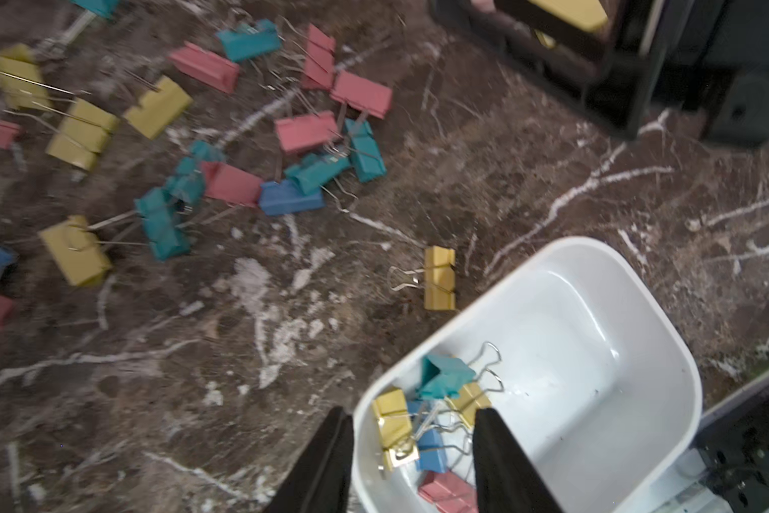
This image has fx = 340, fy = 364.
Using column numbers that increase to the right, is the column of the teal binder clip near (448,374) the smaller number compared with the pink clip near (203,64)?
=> no
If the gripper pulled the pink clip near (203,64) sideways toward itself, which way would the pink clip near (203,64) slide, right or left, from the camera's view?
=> right
